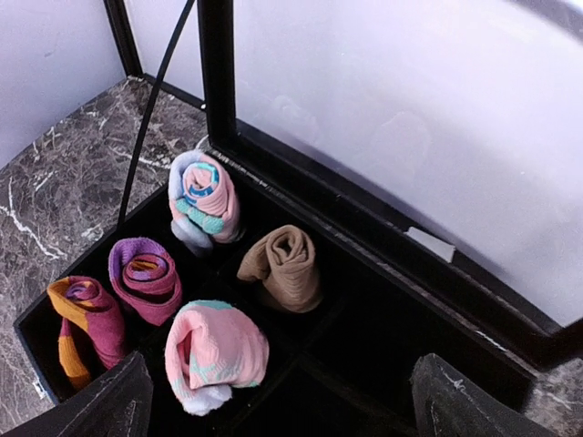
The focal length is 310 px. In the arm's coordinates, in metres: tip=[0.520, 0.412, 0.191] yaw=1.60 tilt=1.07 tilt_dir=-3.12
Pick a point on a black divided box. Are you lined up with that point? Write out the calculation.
Black divided box: pixel (342, 359)
Spot straight below the gripper: (281, 398)
Gap right in the image ≈ 0.044 m
Gap up in the image ≈ 0.028 m
Image right, in the arm's axes = (cos(yaw), sin(yaw)) = (cos(1.60), sin(1.60)) = (-0.029, 1.000)
Image up, in the arm's axes = (-sin(yaw), cos(yaw)) = (-1.000, -0.029)
Move = gap right × image right + gap up × image up = 0.044 × (-0.029, 1.000) + 0.028 × (-1.000, -0.029) = (-0.029, 0.043) m
Target = tip + move = (0.520, 0.412) + (-0.029, 0.043) = (0.491, 0.455) m
Distance to move = √((-0.029)² + 0.043²) = 0.052 m
Lined up (within 0.02 m)? 0.052 ≥ 0.02, so no
